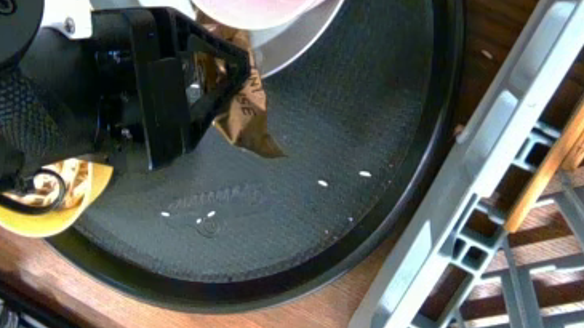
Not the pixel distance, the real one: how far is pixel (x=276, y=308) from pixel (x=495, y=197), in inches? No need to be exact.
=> From pixel (x=276, y=308) to pixel (x=495, y=197) it is 7 inches.
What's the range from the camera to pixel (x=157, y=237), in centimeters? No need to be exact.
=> The depth of pixel (x=157, y=237) is 38 centimeters.
